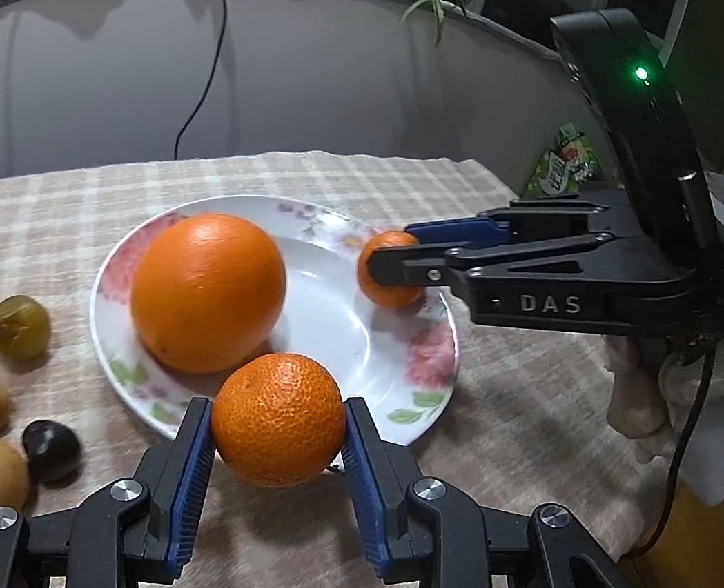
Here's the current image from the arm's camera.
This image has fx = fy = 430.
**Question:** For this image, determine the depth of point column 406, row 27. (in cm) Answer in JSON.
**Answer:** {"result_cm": 49.6}

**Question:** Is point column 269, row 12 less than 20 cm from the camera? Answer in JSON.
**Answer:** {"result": false}

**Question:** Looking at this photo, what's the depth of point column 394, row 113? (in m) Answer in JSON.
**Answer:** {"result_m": 0.593}

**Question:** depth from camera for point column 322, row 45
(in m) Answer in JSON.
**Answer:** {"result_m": 0.465}

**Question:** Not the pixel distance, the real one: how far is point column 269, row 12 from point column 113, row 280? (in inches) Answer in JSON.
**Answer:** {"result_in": 15.6}

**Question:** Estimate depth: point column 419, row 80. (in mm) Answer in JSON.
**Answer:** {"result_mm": 569}

